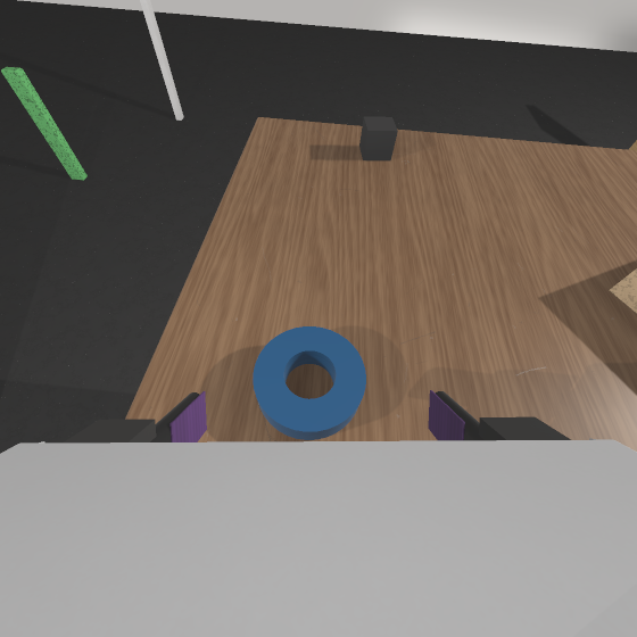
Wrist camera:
[INFO] the block at pixel (378, 138) to the surface at (211, 107) straight line: 2.37 m
[INFO] camera proximity the block at pixel (378, 138) vs the surface at (514, 291): the surface at (514, 291)
[INFO] the surface at (9, 348) camera distance: 1.08 m
[INFO] camera-to-surface at (40, 145) distance: 1.81 m
